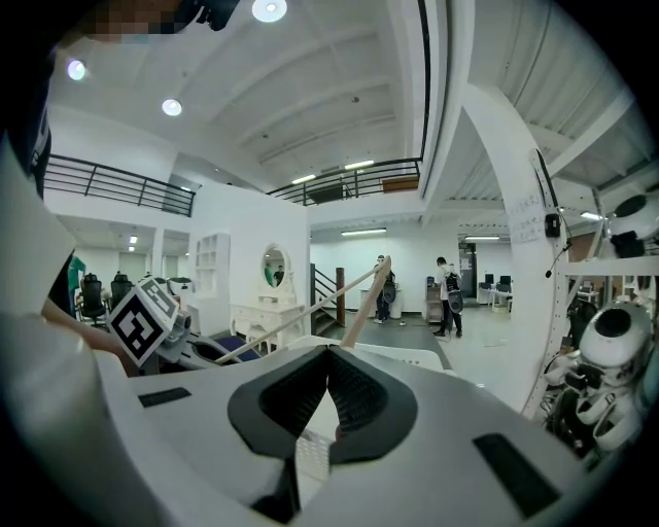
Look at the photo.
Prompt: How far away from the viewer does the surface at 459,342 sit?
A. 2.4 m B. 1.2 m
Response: A

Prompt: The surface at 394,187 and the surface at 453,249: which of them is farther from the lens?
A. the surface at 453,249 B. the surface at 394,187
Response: A

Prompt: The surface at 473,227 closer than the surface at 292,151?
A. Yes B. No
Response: A

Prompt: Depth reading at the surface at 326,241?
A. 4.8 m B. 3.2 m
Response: A

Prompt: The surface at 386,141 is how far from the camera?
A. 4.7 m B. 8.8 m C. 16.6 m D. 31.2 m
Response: A

